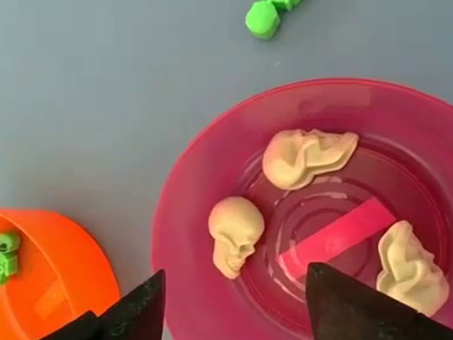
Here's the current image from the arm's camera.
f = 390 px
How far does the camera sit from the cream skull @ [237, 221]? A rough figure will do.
0.16 meters.
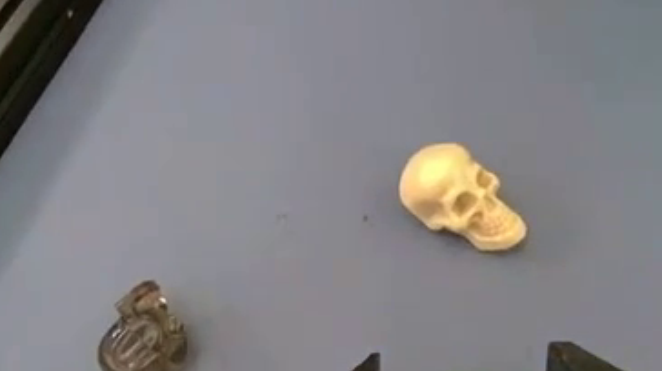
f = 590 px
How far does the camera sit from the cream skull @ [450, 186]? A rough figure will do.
0.14 meters.
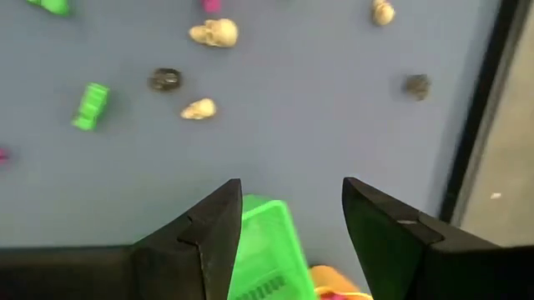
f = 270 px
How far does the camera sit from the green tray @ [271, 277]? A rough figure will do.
0.26 meters.
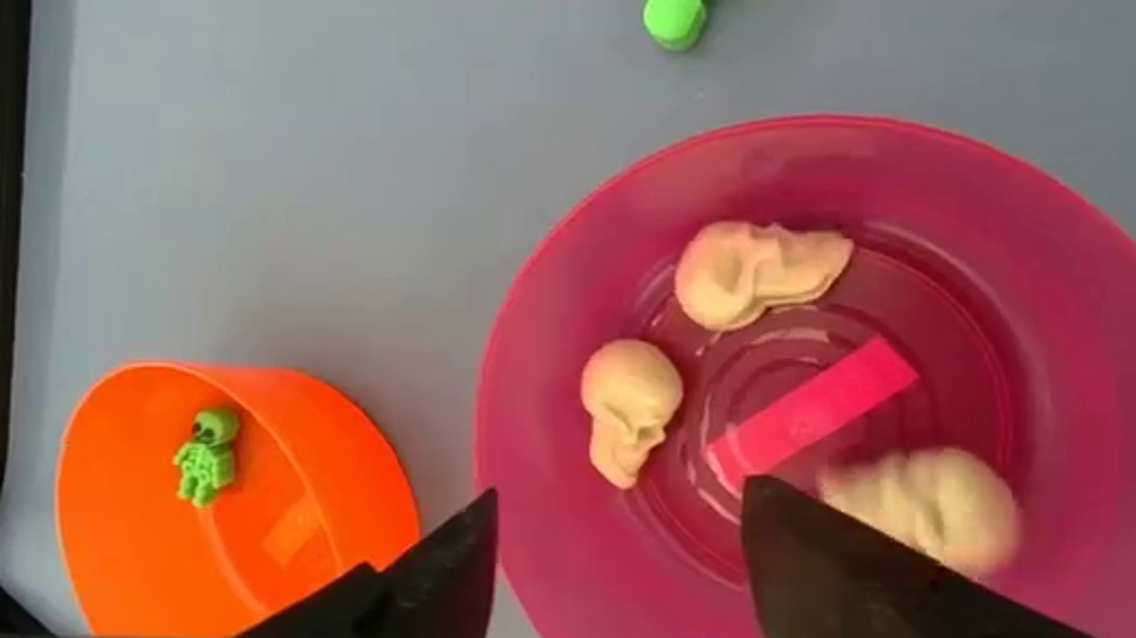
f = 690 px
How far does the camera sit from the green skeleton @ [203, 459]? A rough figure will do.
0.23 meters.
